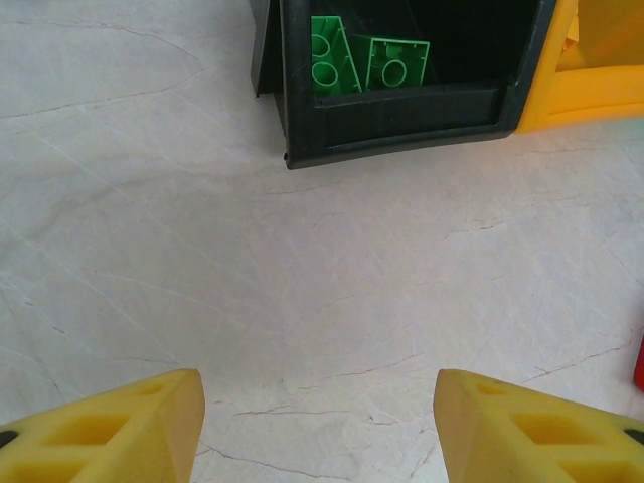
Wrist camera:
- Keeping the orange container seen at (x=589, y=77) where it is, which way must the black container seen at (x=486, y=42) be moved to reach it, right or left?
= right
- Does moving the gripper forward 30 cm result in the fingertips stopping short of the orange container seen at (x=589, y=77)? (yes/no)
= No
